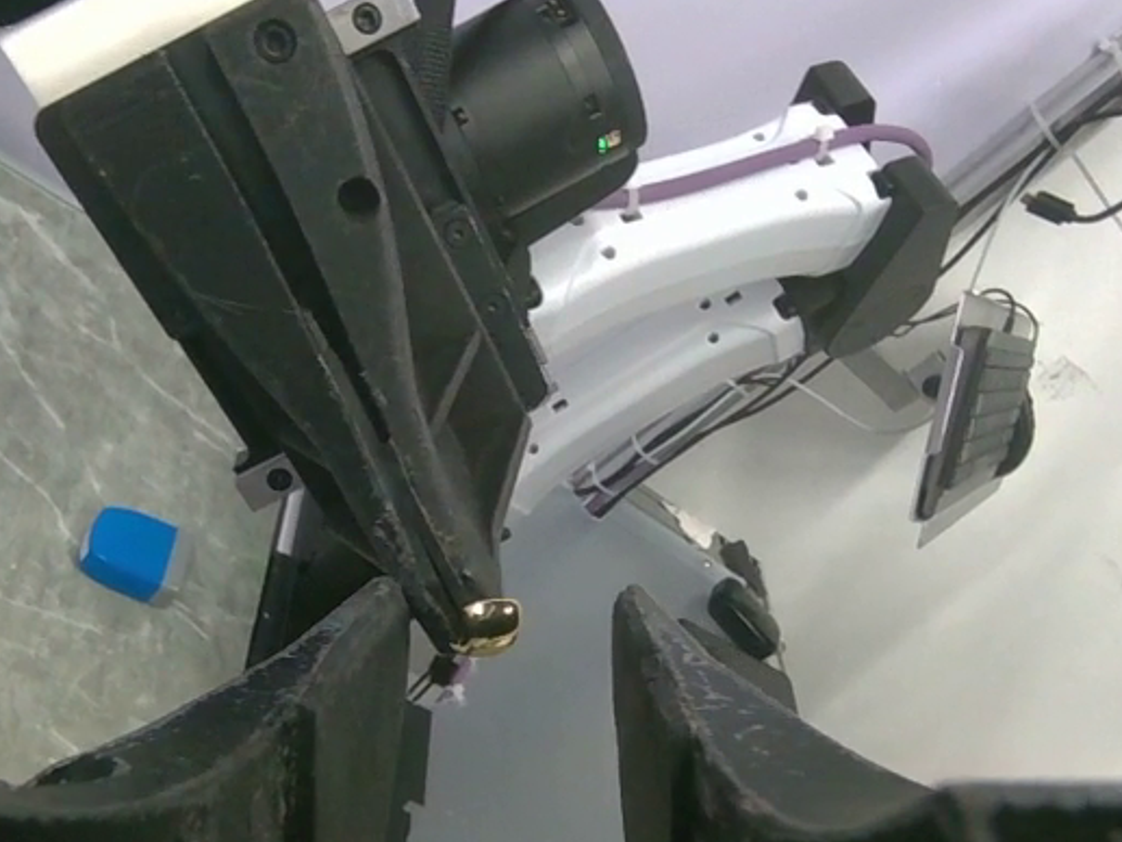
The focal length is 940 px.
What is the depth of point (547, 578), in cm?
78.4
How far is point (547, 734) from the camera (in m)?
0.669
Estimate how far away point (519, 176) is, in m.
0.272
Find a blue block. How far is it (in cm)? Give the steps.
Location: (131, 556)
Endpoints: (120, 591), (150, 516)
Size in pixels = √((150 − 120)² + (591 − 516)²) = 81 px
Physical size ≈ 4.3 cm
Depth = focal length × physical size / size in pixels = 940 × 4.3 / 81 = 49.9 cm
